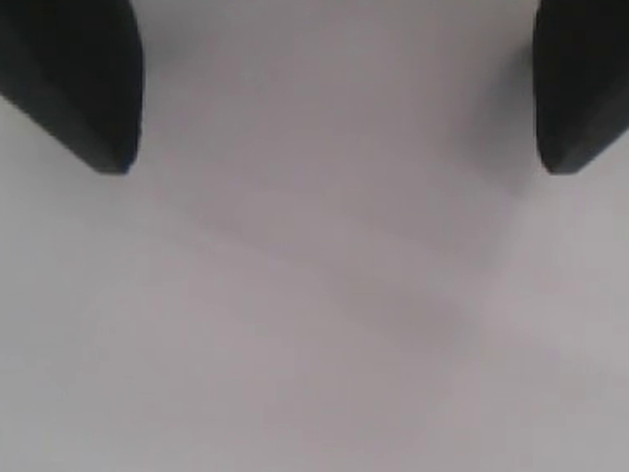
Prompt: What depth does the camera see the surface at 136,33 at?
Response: 0.120 meters

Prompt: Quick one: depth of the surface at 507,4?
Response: 0.127 meters

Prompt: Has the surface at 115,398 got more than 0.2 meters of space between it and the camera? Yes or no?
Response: no

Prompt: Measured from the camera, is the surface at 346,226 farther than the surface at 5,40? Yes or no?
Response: yes

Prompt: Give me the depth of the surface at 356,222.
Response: 0.136 meters

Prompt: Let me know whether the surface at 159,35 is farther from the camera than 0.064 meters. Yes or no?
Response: yes

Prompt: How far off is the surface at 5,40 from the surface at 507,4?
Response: 0.074 meters

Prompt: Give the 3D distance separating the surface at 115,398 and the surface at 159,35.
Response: 0.063 meters

